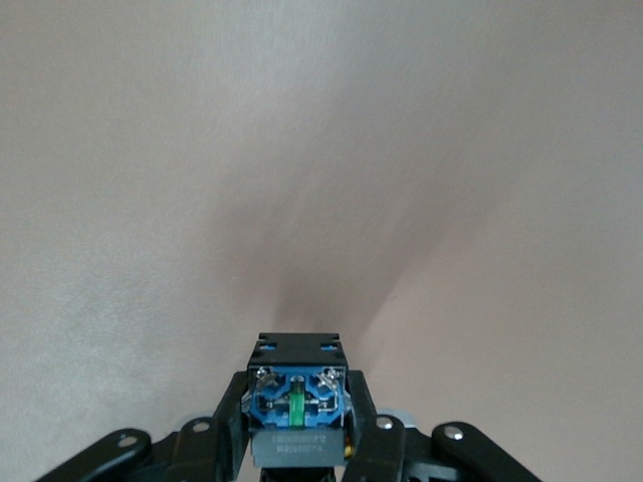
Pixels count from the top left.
what depth is the blue-bodied button @ [297, 400] at
(in m) Just the number.
0.129

what depth is the spot at [536, 146] at
(in m) Just the number.
0.206

what depth is the spot at [621, 452] at
(in m) Just the number.
0.256

what depth is the spot at [166, 71] at
(in m) Just the number.
0.166

what depth is the spot at [465, 429] at
(in m) Just the number.
0.111

what depth is the spot at [604, 307] at
(in m) Just the number.
0.233

What depth would a depth sensor at the camera report for the spot at [48, 72] (m)? Just the number.
0.158

